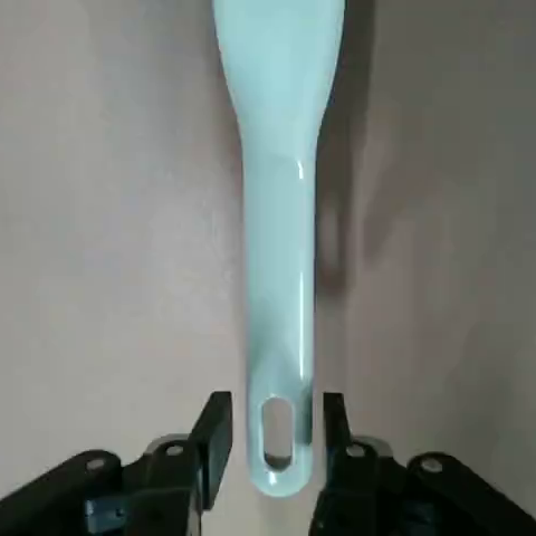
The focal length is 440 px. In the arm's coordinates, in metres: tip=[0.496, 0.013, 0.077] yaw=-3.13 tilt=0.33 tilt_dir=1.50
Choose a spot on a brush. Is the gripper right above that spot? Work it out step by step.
Brush: pixel (277, 223)
Spot straight below the gripper: (278, 414)
Offset right in the image: about 0.001 m
Offset up in the image: about 0.069 m
Image right, in the arm's axes = (cos(yaw), sin(yaw)) = (cos(-3.13), sin(-3.13)) = (-1.000, -0.012)
Image up, in the arm's axes = (-sin(yaw), cos(yaw)) = (0.012, -1.000)
Move = offset right * image right + offset up * image up = 0.001 * (-1.000, -0.012) + 0.069 * (0.012, -1.000) = (0.000, -0.069) m
New position = tip + move = (0.496, 0.013) + (0.000, -0.069) = (0.496, -0.056) m
Distance to move = sqrt(0.000^2 + (-0.069)^2) = 0.069 m
Lined up (within 0.02 m)? 0.069 >= 0.02, so no
